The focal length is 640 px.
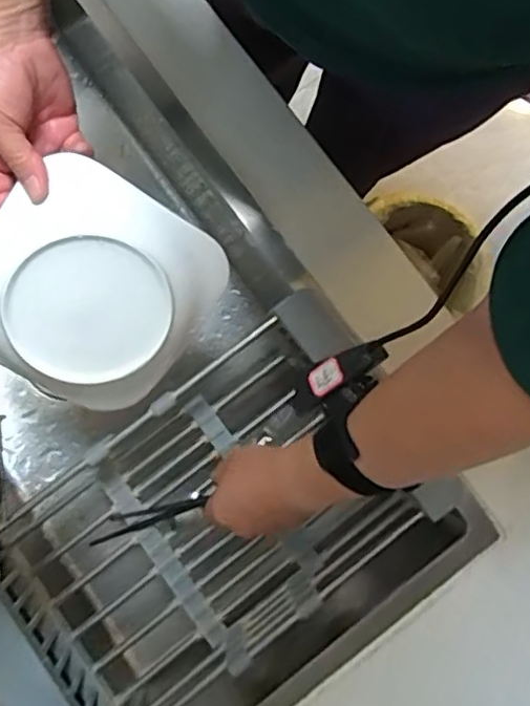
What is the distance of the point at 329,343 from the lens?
540 mm

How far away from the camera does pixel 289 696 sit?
54.2 centimetres

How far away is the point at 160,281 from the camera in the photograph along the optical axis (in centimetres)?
45.8

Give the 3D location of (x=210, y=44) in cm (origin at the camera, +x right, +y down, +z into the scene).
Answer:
(-4.9, -27.9, 53.9)

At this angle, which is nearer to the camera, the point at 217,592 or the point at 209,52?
the point at 209,52

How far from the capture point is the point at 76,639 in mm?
606

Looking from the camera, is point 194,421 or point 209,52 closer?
point 209,52

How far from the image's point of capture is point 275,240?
28.38 inches

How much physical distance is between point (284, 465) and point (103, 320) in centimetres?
17.0

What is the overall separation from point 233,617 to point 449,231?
77.4 cm

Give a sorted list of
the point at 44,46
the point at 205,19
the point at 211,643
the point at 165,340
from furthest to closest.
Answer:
1. the point at 211,643
2. the point at 205,19
3. the point at 165,340
4. the point at 44,46

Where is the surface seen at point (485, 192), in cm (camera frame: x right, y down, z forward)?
(49.9, -36.8, 143.3)

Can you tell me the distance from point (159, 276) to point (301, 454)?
0.17 metres

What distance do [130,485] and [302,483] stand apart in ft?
0.68

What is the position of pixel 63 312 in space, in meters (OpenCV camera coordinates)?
(-0.145, -0.031, 0.452)

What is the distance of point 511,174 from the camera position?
141.7 cm

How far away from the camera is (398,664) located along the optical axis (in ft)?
1.77

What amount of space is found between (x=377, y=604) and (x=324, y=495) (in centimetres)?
13.8

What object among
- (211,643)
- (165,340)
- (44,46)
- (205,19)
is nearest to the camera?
(44,46)

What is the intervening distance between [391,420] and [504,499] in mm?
197

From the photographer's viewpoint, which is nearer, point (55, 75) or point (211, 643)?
point (55, 75)

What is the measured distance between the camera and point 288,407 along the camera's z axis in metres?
0.62

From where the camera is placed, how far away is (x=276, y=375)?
0.62 meters
